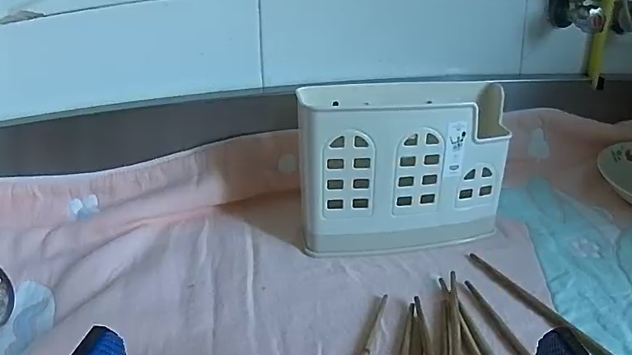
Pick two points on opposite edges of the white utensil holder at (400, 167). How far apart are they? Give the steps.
Actual size: about 15.4 cm
Edges: (402, 83), (409, 249)
Apparent size = sqrt((409 - 402)^2 + (249 - 83)^2) = 166 px
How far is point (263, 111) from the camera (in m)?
0.54
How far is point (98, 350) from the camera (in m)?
0.10
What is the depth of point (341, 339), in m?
0.37
